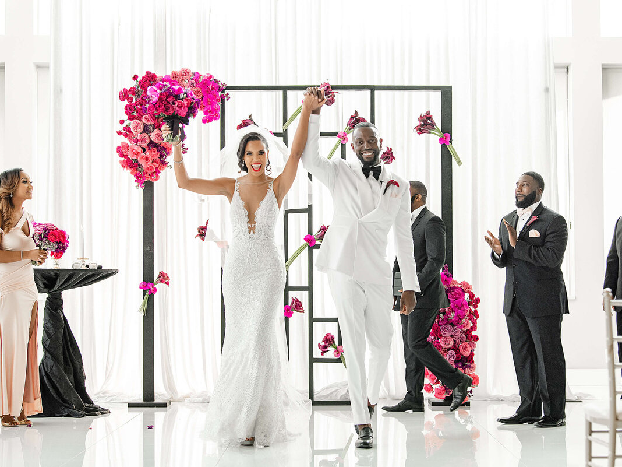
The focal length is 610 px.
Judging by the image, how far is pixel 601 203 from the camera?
21.1 ft

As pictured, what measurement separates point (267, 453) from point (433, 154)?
3.46 metres

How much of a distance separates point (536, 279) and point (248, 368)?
214 cm

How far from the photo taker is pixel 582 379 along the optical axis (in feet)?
20.6

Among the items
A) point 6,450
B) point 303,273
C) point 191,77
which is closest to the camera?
point 6,450

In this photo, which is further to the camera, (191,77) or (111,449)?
(191,77)

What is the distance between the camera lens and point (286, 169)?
3965 millimetres

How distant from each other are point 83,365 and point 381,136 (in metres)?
3.54

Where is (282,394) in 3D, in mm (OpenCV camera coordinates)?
(-186, 1041, 3950)

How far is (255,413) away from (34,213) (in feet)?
12.2

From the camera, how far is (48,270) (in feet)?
15.6

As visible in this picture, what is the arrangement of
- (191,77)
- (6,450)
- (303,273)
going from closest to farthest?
1. (6,450)
2. (191,77)
3. (303,273)

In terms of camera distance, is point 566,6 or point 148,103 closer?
point 148,103

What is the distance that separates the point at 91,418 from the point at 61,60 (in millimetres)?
3453

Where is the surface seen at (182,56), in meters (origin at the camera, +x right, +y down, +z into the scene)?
(-1.26, -1.74, 6.03)

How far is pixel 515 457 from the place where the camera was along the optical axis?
3.64 m

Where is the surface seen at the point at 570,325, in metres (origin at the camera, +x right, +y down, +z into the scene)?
(2.71, 0.95, 6.38)

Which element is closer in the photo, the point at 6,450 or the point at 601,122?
the point at 6,450

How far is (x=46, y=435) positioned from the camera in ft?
13.9

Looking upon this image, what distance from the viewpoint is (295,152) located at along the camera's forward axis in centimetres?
386

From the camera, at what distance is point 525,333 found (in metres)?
4.52

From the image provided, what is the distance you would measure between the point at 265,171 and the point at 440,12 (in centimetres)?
317

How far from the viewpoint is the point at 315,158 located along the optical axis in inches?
153
